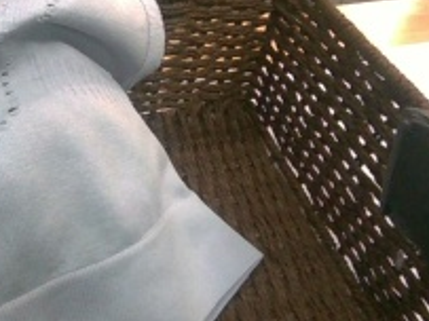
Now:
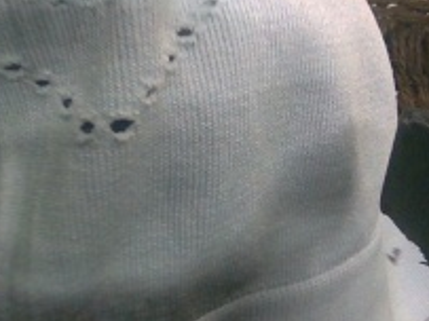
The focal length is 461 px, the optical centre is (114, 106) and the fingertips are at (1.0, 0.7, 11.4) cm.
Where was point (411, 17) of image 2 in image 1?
[212, 96]
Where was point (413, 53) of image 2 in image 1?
[218, 120]
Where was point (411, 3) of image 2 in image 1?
[205, 88]
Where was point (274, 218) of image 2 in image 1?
[65, 227]
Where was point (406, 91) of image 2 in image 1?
[215, 148]
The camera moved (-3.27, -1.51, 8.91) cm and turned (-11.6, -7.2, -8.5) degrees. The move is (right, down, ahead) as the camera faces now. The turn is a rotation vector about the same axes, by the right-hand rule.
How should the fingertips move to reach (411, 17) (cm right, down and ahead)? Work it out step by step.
Same point in image 1: (212, 96)
Lens distortion: small
Corrected for the turn = (212, 96) rotated by (11.6, 7.2, 8.5) degrees = (285, 19)
Parallax in x = 285 − 411 = -126 px
Pixels from centre = 285 − 114 = 171 px
Depth = (focal length × move right − pixels from centre × move ahead) / parallax = (461 × (-3.27) − 171 × 8.91) / (-126) = (-1507.47 − 1523.61) / (-126) = -3031.08 / (-126) = 24.1 cm
Right of the camera ≈ 15.7 cm
Down from the camera ≈ -4.7 cm
From the fingertips = (right, down, depth) − fingertips = (15.7, -4.7, 24.1) − (1.0, 0.7, 11.4) = (14.7, -5.4, 12.7) cm
If I closed now, would that point be between the fingertips? no
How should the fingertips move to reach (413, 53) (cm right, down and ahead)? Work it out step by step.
Same point in image 1: (218, 120)
Lens distortion: small
Corrected for the turn = (218, 120) rotated by (11.6, 7.2, 8.5) degrees = (286, 45)
Parallax in x = 286 − 413 = -127 px
Pixels from centre = 286 − 114 = 172 px
Depth = (focal length × move right − pixels from centre × move ahead) / parallax = (461 × (-3.27) − 172 × 8.91) / (-127) = (-1507.47 − 1532.52) / (-127) = -3039.99 / (-127) = 23.9 cm
Right of the camera ≈ 15.7 cm
Down from the camera ≈ -2.8 cm
From the fingertips = (right, down, depth) − fingertips = (15.7, -2.8, 23.9) − (1.0, 0.7, 11.4) = (14.7, -3.5, 12.5) cm
If I closed now, would that point be between the fingertips? no
